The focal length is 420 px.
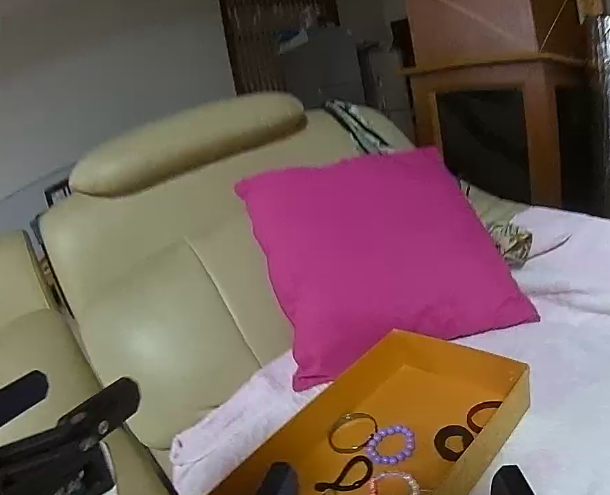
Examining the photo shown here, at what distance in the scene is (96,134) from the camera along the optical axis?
3.638 metres

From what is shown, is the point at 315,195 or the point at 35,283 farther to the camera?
the point at 35,283

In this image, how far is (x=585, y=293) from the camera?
0.601 meters

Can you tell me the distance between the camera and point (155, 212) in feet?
2.518

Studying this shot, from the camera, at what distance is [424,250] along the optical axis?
0.613 m

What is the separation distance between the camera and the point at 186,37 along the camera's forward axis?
396.2cm

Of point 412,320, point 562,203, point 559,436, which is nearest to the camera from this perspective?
point 559,436

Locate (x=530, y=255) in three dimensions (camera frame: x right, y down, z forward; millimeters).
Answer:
(407, -1, 694)

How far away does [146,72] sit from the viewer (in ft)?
12.494

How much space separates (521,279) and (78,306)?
31.99 inches

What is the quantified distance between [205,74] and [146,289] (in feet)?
13.347

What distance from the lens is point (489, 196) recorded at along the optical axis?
39.02 inches

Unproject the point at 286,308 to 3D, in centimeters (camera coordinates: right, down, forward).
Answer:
(-2.8, 8.9, 61.8)

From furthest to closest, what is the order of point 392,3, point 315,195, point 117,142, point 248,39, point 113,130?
point 392,3
point 248,39
point 113,130
point 117,142
point 315,195

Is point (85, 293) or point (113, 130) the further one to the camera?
point (113, 130)

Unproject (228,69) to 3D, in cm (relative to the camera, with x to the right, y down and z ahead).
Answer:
(-89.5, -197.3, 426.5)

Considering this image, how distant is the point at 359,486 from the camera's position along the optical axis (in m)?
0.381

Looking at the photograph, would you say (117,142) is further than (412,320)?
Yes

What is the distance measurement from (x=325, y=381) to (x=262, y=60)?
4.567 m

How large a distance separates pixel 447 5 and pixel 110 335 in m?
1.081

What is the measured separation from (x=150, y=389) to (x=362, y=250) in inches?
15.33

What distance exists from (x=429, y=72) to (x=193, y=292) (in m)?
0.856

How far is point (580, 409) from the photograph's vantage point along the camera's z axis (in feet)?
1.243
